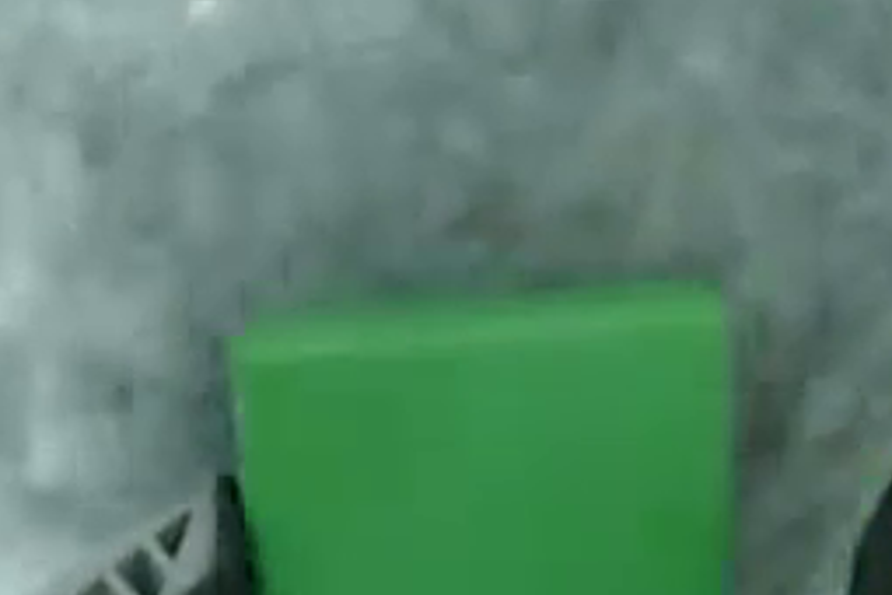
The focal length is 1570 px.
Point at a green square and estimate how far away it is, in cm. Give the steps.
Location: (487, 547)
Edge pixels: (261, 567), (735, 524)
Size in pixels = √((735 − 261)² + (567 − 524)²) = 476 px
True size ≈ 3.3 cm
Distance from the camera = focal length × true size ÷ size in pixels = 1570 × 3.3 ÷ 476 = 10.9 cm
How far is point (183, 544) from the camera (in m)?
0.110
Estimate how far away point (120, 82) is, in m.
0.109
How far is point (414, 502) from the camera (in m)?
0.109
